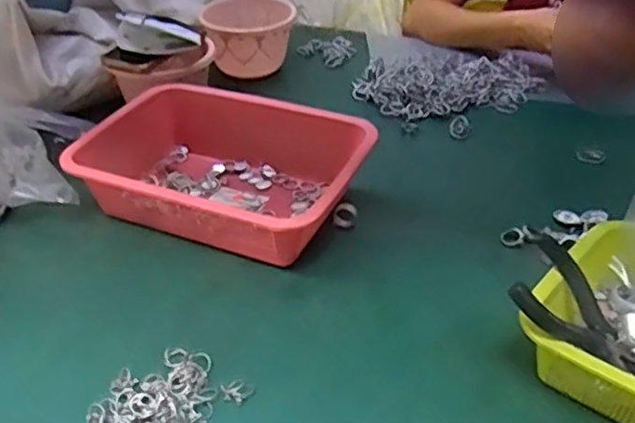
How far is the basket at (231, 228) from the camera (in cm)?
72.0
